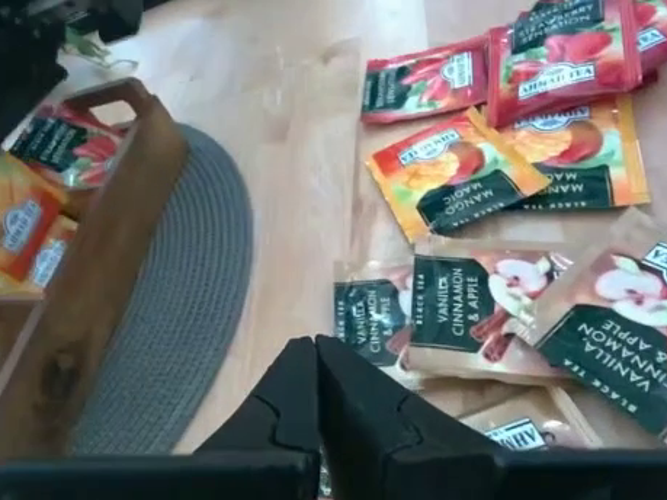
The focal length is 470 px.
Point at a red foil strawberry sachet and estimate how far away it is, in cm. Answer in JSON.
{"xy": [430, 82], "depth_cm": 28.0}
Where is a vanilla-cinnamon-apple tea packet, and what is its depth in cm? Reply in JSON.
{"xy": [628, 319], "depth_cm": 16.1}
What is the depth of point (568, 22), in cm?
24.4
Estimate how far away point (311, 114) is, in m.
0.317
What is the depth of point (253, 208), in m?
0.284
